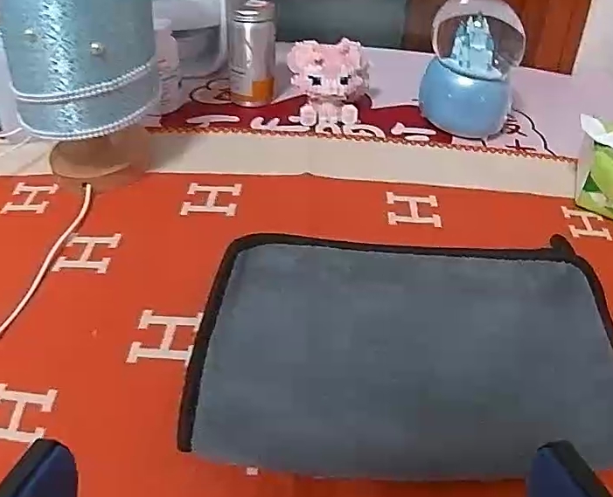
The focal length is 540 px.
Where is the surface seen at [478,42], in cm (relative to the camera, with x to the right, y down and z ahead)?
(17.7, -21.6, 50.9)

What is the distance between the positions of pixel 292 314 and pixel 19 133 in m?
0.384

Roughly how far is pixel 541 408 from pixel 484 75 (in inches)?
13.84

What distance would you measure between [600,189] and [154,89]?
1.357 ft

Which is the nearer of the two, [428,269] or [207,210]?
[428,269]

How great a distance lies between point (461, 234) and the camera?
441 millimetres

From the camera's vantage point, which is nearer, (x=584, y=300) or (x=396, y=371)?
(x=396, y=371)

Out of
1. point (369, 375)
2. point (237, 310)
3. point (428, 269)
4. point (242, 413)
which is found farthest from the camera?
point (428, 269)

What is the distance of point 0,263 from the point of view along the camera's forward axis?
391 millimetres

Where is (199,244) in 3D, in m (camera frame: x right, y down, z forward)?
(-0.083, -0.004, 0.417)

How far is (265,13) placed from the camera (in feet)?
1.705

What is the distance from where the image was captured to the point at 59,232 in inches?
16.54

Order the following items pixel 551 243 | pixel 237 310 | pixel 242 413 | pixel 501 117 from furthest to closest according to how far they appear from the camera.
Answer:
pixel 501 117 > pixel 551 243 > pixel 237 310 > pixel 242 413

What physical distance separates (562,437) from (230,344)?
0.214m

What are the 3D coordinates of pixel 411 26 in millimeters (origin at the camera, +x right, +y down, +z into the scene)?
(162, -347, 777)

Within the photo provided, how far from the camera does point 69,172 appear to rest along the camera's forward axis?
45.3 centimetres

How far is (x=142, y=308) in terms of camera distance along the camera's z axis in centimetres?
36.7

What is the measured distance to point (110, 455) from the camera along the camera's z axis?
0.283m

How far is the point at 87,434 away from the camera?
0.292 metres

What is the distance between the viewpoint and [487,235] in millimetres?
443

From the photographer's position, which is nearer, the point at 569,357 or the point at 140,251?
the point at 569,357

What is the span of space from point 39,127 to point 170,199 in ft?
0.429

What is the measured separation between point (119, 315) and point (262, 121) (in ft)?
0.923
